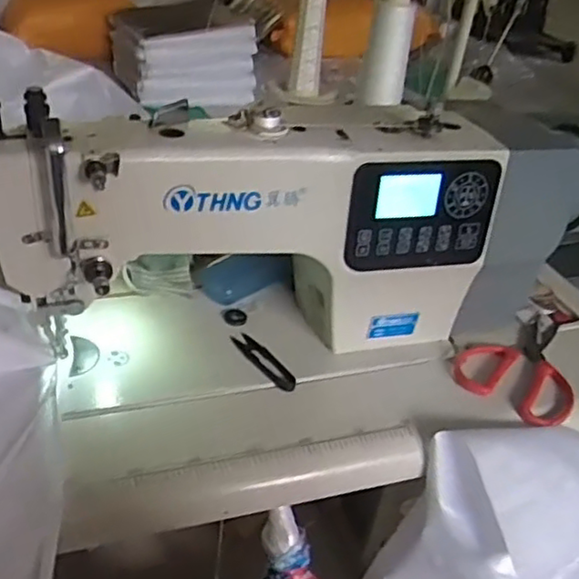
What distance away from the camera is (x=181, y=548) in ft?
4.160

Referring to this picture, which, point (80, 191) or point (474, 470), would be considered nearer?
point (80, 191)

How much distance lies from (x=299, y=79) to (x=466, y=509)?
2.374ft

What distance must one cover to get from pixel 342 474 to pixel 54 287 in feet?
1.001

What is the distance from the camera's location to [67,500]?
20.39 inches

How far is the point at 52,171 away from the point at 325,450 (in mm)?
333

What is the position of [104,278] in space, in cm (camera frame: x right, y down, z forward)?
(-15.5, -0.9, 55.5)

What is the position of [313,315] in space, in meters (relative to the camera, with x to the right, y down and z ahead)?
(0.026, 0.028, 0.734)

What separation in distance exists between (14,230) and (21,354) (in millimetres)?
140

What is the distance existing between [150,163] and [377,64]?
0.584m

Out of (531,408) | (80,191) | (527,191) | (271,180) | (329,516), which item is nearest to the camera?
(80,191)

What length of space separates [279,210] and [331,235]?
5.8 centimetres

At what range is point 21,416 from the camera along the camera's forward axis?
567 millimetres

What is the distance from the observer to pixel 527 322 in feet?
2.647

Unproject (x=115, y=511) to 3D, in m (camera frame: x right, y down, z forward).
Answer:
(-0.142, 0.180, 0.530)

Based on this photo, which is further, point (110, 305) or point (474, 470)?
point (110, 305)

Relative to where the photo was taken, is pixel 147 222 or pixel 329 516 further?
pixel 329 516

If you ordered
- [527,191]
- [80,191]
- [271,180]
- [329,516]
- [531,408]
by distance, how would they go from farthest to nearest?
[329,516]
[527,191]
[531,408]
[271,180]
[80,191]

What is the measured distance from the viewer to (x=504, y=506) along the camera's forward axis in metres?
0.579

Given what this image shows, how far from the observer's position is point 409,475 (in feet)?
2.051

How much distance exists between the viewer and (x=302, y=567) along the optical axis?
73.7 centimetres

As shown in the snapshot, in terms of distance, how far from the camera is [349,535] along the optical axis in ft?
4.302

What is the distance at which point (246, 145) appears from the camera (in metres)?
0.576
